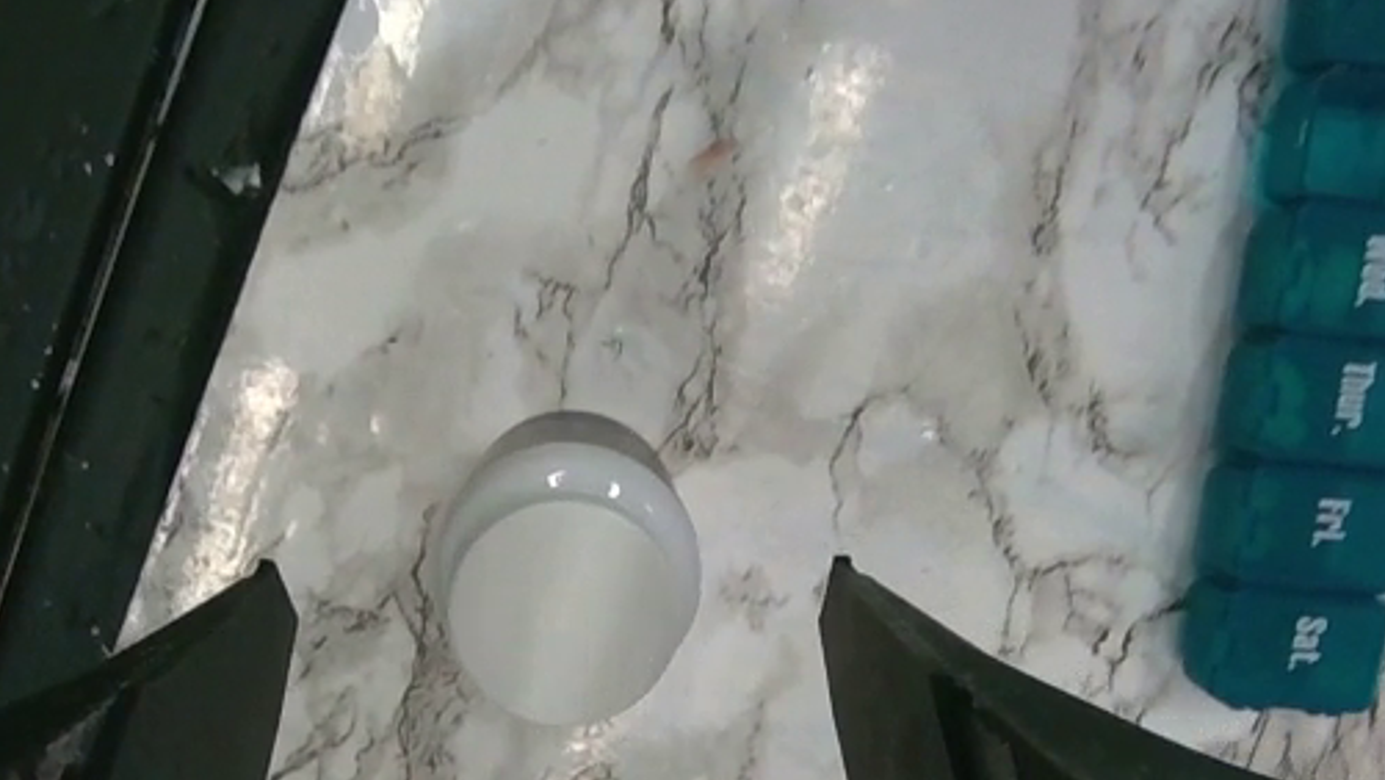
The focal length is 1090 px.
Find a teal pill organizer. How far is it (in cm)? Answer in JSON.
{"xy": [1353, 272], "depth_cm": 23.4}
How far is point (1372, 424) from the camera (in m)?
0.239
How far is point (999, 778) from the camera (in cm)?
8.5
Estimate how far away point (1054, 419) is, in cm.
26.3
